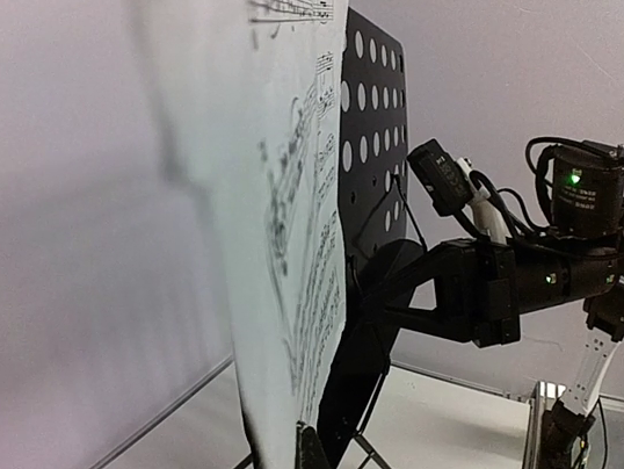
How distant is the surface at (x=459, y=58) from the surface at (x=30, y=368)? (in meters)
0.930 meters
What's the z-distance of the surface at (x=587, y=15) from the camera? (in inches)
20.9 inches
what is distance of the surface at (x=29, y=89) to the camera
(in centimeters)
43.0 centimeters
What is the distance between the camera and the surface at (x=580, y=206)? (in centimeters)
23.2 centimeters
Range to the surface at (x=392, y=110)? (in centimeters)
40.5 centimeters
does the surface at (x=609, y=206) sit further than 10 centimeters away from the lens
Yes
